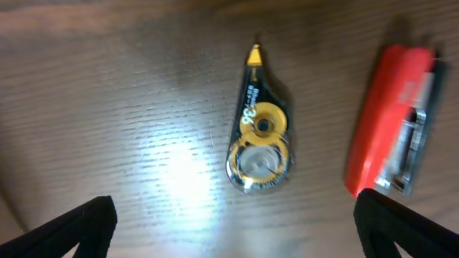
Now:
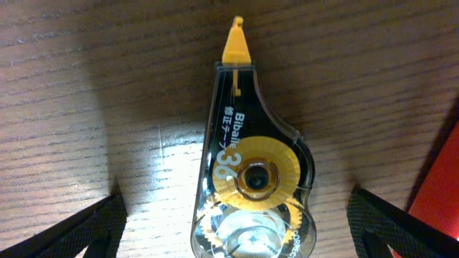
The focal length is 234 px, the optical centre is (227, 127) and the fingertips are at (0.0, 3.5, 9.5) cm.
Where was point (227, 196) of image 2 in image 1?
[247, 136]
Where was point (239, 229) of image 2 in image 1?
[253, 158]
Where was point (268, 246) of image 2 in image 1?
[268, 169]
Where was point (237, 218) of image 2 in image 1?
[252, 151]
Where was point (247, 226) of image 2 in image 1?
[257, 156]
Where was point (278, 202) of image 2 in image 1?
[274, 140]
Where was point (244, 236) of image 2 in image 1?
[255, 162]
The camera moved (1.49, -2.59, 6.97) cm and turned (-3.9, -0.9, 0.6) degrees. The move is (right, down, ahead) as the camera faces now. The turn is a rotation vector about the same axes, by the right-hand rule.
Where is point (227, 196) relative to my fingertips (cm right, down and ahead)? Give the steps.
Match in image 1: (247, 136)
Lens distortion: small
Corrected for the turn = (247, 136) rotated by (3.9, 0.9, -0.6) degrees = (251, 120)
Disparity in y = 120 - 196 = -76 px
Pixels from centre = 120 - 127 = -7 px
Depth = (focal length * move down - pixels from centre * move ahead) / disparity = (234 * (-2.59) - (-7) * 6.97) / (-76) = (-606.06 - (-48.79)) / (-76) = -557.27 / (-76) = 7.3 cm
Right of the camera = (x - centre x) * depth / focal length = (227 - 227) * 7.3 / 234 = 0.0 cm
Down from the camera = (y - centre y) * depth / focal length = (196 - 127) * 7.3 / 234 = 2.2 cm
Offset = (right, down, depth) - fingertips = (0.0, 2.2, 7.3) - (0.0, 3.5, 9.5) = (0.0, -1.3, -2.2) cm
Between the fingers? no
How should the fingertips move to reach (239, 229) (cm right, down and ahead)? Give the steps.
Match in image 1: (253, 158)
Lens distortion: small
Corrected for the turn = (253, 158) rotated by (3.9, 0.9, -0.6) degrees = (257, 142)
Disparity in y = 142 - 229 = -87 px
Pixels from centre = 142 - 127 = 15 px
Depth = (focal length * move down - pixels from centre * move ahead) / disparity = (234 * (-2.59) - 15 * 6.97) / (-87) = (-606.06 - 104.55) / (-87) = -710.61 / (-87) = 8.2 cm
Right of the camera = (x - centre x) * depth / focal length = (239 - 227) * 8.2 / 234 = 0.4 cm
Down from the camera = (y - centre y) * depth / focal length = (229 - 127) * 8.2 / 234 = 3.6 cm
Offset = (right, down, depth) - fingertips = (0.4, 3.6, 8.2) - (0.0, 3.5, 9.5) = (0.4, 0.1, -1.3) cm
Between the fingers? yes
